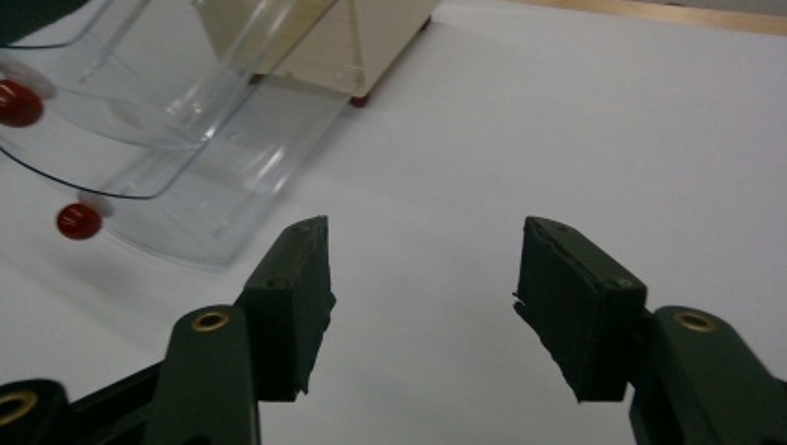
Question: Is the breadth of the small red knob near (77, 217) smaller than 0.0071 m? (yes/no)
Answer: no

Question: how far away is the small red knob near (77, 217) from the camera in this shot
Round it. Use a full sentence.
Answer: By my estimate, the small red knob near (77, 217) is 0.19 m from the camera.

